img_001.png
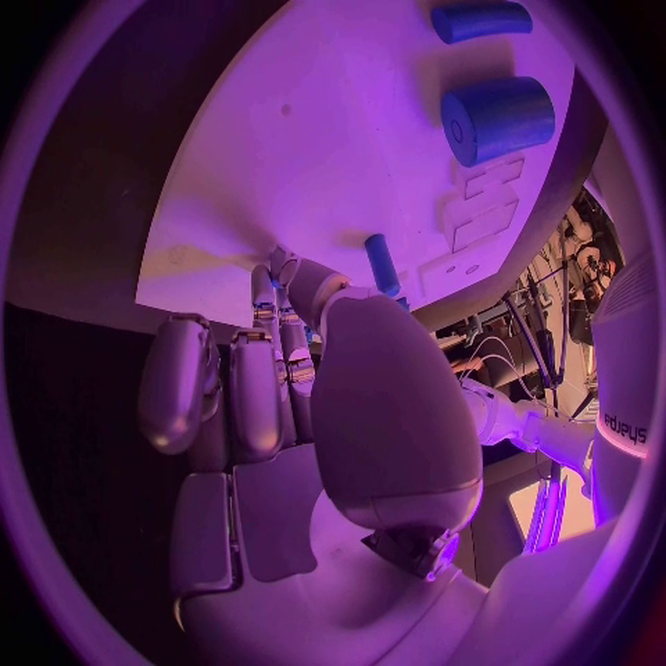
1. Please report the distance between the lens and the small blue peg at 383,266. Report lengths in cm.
12.5 cm.
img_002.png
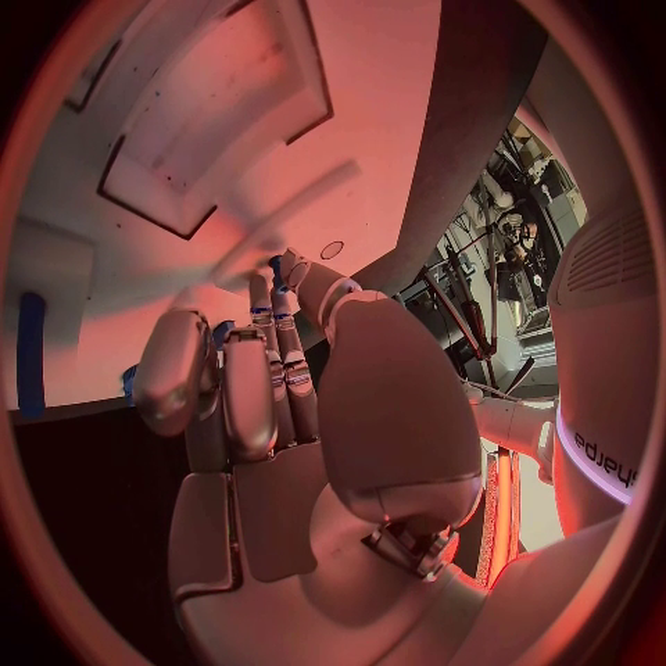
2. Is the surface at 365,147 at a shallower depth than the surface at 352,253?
Yes.
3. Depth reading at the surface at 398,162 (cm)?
10.5 cm.
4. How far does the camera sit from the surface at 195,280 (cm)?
10.5 cm.
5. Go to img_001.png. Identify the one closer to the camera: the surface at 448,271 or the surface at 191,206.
The surface at 191,206.
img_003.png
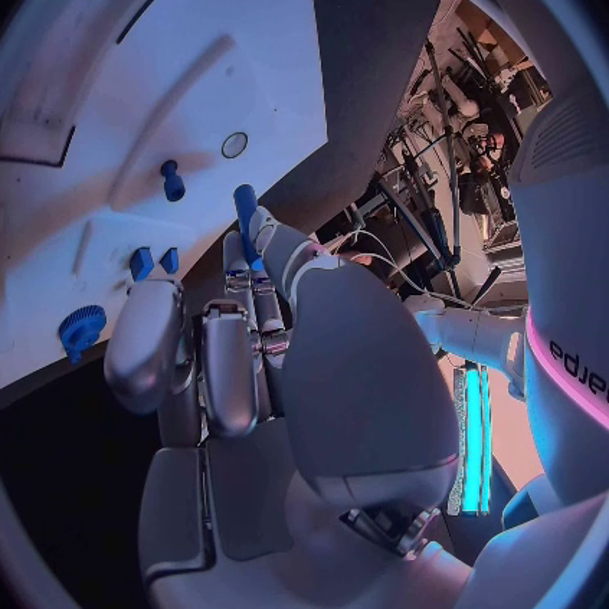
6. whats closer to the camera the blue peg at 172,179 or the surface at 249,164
The blue peg at 172,179.
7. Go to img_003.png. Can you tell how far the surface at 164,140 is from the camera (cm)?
8.0 cm.
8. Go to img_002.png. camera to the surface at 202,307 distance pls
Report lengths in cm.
12.8 cm.
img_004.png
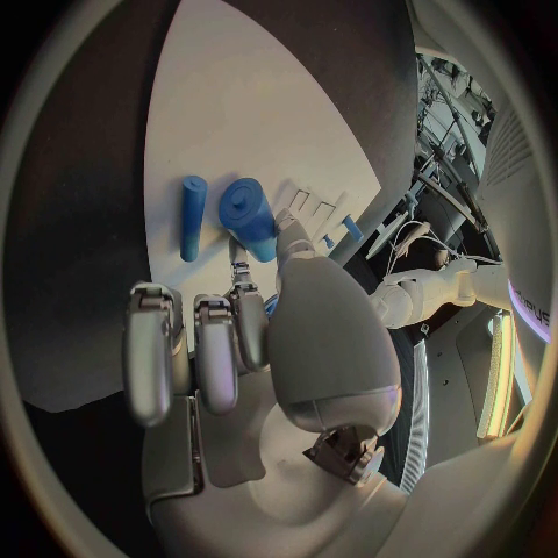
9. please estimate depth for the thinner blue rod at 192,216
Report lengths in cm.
8.3 cm.
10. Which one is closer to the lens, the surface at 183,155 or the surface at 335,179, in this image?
The surface at 183,155.
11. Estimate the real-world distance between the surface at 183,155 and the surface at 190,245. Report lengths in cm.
4.8 cm.
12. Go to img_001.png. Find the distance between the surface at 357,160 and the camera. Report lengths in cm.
8.8 cm.
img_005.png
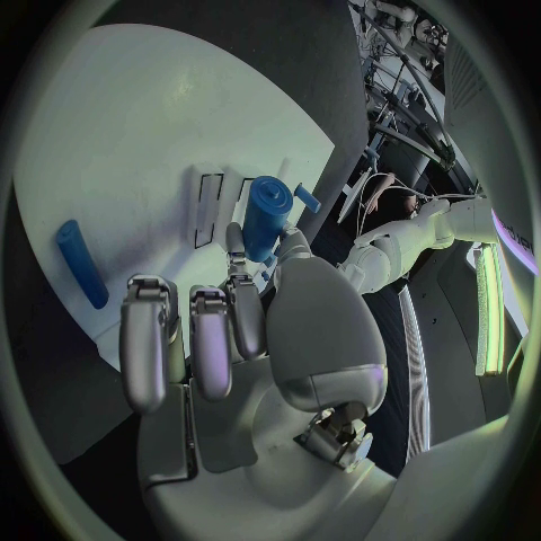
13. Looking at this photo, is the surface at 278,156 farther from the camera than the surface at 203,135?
Yes.
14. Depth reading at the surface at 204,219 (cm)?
11.3 cm.
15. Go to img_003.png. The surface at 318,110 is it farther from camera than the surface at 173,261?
No.
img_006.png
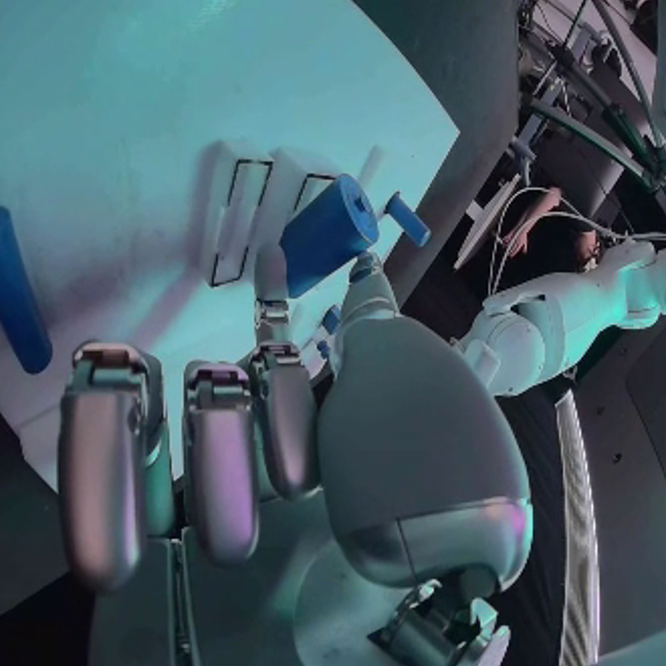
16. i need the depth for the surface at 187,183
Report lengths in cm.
9.2 cm.
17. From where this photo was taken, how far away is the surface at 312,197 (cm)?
12.6 cm.
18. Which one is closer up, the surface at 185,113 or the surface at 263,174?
The surface at 185,113.
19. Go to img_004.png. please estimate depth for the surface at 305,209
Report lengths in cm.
15.0 cm.
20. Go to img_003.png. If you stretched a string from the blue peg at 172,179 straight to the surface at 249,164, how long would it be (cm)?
8.4 cm.
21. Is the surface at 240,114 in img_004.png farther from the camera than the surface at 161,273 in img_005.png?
No.
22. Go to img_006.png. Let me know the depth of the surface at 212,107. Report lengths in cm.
8.0 cm.
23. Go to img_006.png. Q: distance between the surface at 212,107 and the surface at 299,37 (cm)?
4.3 cm.
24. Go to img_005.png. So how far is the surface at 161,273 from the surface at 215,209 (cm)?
7.0 cm.
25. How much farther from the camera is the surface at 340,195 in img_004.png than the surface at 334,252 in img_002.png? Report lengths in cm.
3.6 cm.
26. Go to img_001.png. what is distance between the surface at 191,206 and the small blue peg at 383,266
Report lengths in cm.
12.9 cm.
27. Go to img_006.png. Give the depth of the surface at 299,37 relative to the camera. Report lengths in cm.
8.4 cm.
